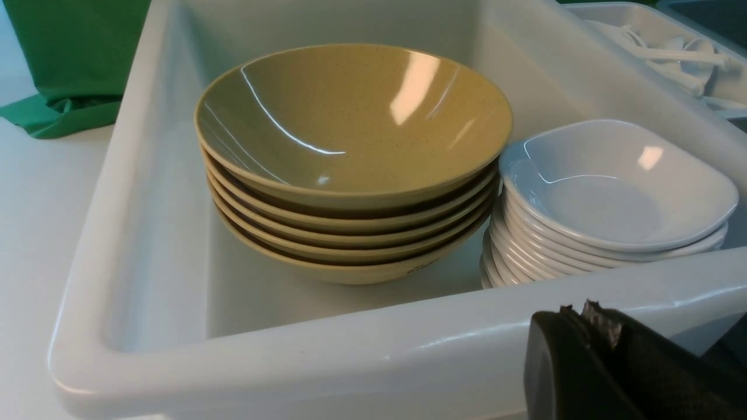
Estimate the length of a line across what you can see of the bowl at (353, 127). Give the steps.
Physical size ≈ 21.7 cm
Edges: (196, 128), (511, 128)
Size in the image = 511 − 196 = 315 px
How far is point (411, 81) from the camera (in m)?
0.463
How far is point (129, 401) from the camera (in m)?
0.213
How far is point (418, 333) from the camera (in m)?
0.229
